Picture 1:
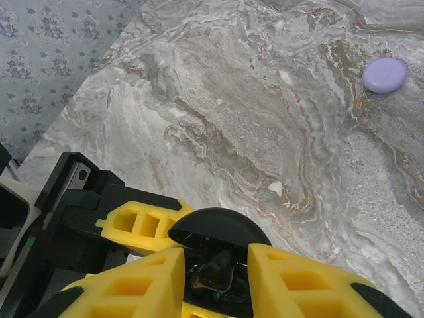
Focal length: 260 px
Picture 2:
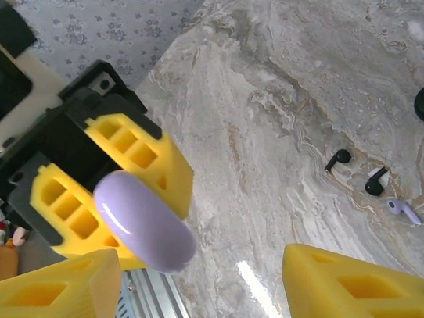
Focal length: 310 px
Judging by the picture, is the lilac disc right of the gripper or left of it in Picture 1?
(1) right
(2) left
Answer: (1)
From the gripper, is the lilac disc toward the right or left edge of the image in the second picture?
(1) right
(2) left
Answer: (2)
